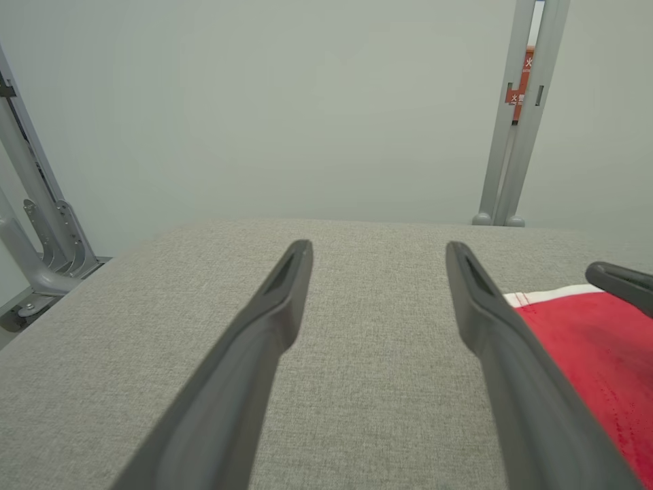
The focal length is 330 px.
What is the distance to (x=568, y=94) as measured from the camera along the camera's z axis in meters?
0.517

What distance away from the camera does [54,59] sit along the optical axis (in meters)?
0.672

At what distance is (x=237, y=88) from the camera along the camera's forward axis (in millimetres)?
637

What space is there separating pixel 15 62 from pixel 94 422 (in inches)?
32.00

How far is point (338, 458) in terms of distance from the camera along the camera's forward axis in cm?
18.4

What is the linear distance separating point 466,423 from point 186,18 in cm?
71.8

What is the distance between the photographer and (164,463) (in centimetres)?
5.2

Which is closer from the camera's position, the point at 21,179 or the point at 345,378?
the point at 345,378

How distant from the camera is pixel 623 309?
17.6 centimetres

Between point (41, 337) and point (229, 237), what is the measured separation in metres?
0.186

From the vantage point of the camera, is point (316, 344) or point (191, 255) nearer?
point (316, 344)

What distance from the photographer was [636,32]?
0.446 metres

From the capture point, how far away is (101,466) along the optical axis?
0.652ft

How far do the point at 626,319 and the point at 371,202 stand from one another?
56.3cm

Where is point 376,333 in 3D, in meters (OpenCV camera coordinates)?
(0.039, 0.066, 0.251)

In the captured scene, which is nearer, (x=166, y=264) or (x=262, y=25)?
(x=166, y=264)

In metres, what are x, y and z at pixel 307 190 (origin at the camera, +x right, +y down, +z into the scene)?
(-0.038, -0.118, 0.725)

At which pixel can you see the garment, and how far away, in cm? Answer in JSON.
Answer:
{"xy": [647, 395], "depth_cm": 13.1}
